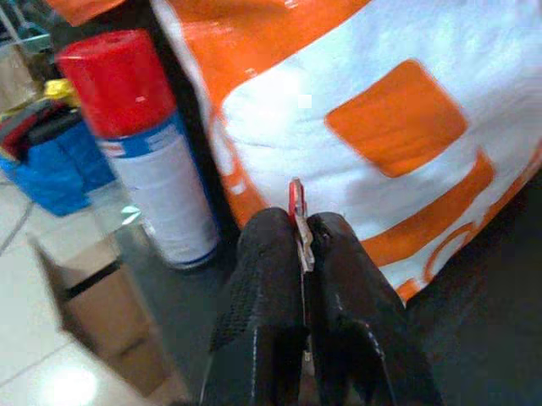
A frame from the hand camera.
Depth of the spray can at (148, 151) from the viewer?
Depth: 24.0 centimeters.
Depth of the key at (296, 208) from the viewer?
Depth: 9.4 centimeters.
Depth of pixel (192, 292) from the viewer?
Depth: 30.6 centimeters.
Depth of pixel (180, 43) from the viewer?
Depth: 17.8 centimeters.
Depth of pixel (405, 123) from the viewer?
Depth: 17.2 centimeters.
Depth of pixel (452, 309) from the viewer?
Depth: 26.2 centimeters.
